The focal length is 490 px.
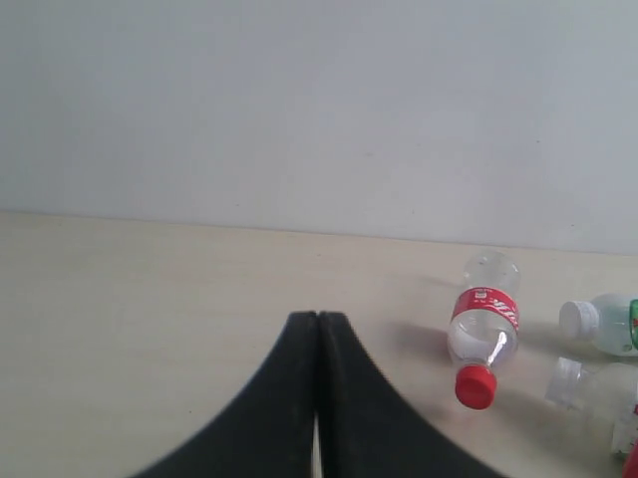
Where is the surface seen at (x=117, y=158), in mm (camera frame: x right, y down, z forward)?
(-265, -77, 655)

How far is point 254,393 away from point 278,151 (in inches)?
23.48

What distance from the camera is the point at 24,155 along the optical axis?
0.647m

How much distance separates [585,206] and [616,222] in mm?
61

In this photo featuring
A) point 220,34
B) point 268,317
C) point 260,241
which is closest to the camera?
point 268,317

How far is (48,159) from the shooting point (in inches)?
25.64

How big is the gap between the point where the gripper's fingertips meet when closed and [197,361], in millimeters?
350

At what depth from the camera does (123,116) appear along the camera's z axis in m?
0.630

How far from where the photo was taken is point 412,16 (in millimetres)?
596

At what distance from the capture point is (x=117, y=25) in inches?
22.95

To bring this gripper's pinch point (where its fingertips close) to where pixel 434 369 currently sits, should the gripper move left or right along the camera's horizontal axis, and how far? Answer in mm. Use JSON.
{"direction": "right", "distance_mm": 108}

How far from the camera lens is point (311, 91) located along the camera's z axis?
629mm

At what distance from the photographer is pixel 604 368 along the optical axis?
490 millimetres

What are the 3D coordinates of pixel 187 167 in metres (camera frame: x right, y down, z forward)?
(-0.175, -0.067, 0.666)

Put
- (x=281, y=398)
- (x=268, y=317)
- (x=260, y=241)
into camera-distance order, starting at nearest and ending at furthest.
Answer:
1. (x=281, y=398)
2. (x=268, y=317)
3. (x=260, y=241)

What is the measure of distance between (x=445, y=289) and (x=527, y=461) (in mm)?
250

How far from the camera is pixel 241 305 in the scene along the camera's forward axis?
52.5 cm

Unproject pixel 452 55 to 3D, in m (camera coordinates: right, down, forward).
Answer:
(0.169, -0.203, 0.620)

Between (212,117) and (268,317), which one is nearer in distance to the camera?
(268,317)

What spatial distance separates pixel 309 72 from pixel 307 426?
0.585 meters

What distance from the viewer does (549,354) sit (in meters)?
0.504

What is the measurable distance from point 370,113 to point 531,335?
330mm

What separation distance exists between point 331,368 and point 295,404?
14mm

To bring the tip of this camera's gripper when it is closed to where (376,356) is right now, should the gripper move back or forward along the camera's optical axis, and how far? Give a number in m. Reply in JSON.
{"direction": "forward", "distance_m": 0.352}

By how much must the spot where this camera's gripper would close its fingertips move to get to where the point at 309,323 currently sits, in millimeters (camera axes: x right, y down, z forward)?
(-3, -9, -12)

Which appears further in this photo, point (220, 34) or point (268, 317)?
point (220, 34)

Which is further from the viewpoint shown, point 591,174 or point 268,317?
point 591,174
